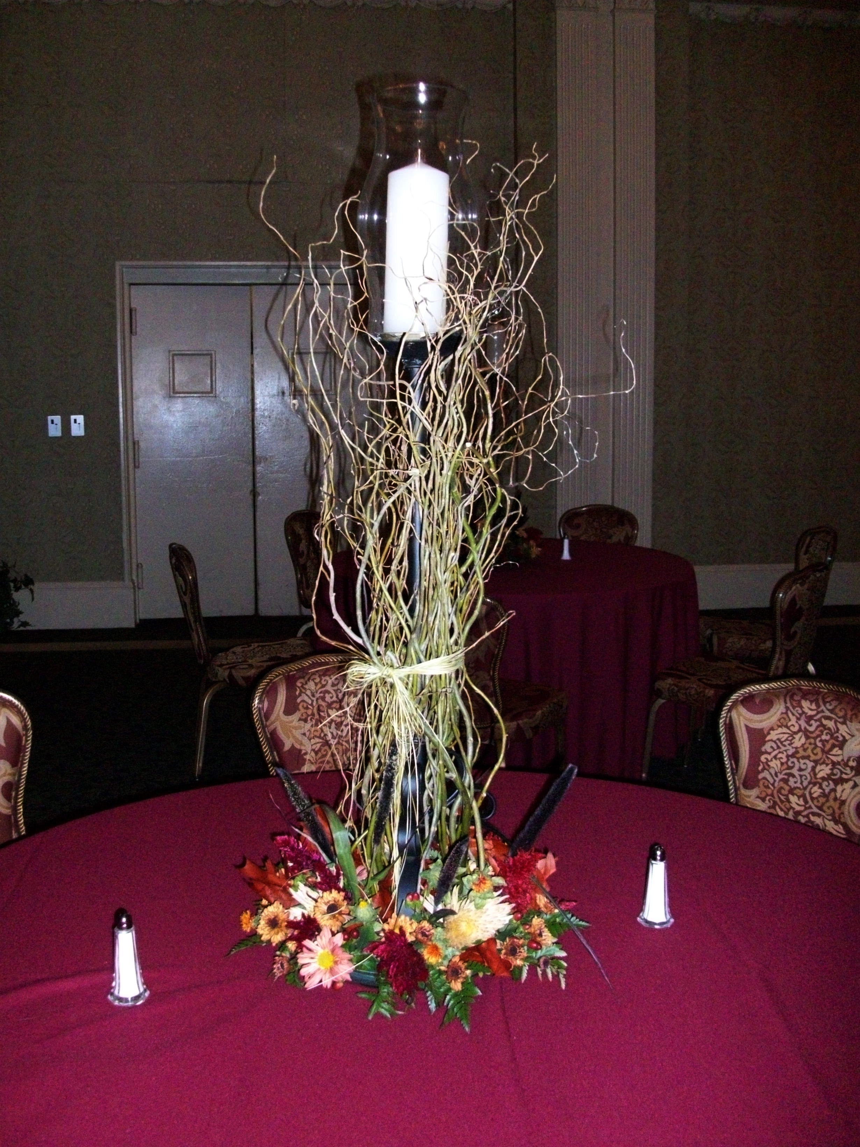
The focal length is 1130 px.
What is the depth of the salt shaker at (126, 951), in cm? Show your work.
Endpoints: (126, 909), (119, 1005)
Actual span ~ 11.2 cm
Apparent span = sqrt((126 - 119)**2 + (1005 - 909)**2) = 96 px
Distance from the camera = focal length * actual span / apparent span = 1130 * 11.2 / 96 = 131.8 cm
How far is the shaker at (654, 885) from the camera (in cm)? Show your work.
Endpoints: (656, 842), (655, 928)
Actual span ~ 11.5 cm
Apparent span = sqrt((656 - 655)**2 + (928 - 842)**2) = 86 px
Distance from the camera = focal length * actual span / apparent span = 1130 * 11.5 / 86 = 151.1 cm
